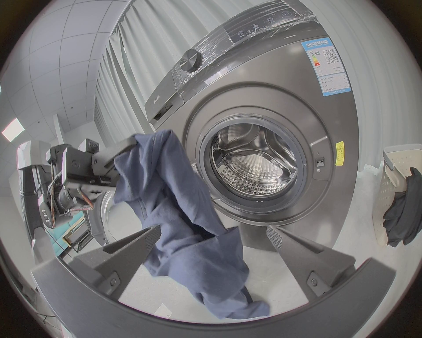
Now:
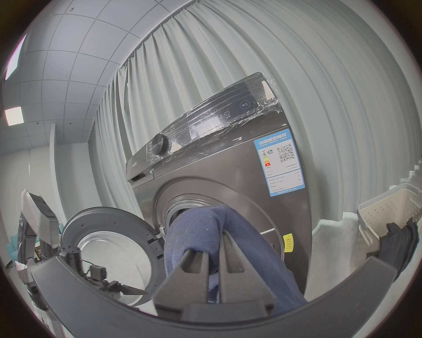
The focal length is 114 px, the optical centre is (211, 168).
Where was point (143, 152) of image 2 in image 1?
[167, 80]
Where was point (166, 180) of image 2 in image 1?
[201, 98]
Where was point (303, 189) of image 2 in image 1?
[350, 92]
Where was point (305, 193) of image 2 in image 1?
[352, 98]
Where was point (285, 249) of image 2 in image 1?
[336, 161]
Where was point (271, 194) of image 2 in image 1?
[324, 94]
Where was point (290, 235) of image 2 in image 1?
[342, 143]
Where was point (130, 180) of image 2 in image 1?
[153, 120]
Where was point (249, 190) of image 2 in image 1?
[302, 90]
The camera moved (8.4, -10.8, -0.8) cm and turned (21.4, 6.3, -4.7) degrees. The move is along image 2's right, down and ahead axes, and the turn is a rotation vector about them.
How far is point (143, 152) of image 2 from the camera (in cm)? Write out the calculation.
Match in image 1: (167, 80)
Lens distortion: too large to triangulate
Depth ≈ 35.7 cm
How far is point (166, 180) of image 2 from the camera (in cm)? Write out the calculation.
Match in image 1: (201, 98)
Lens distortion: too large to triangulate
Depth ≈ 31.9 cm
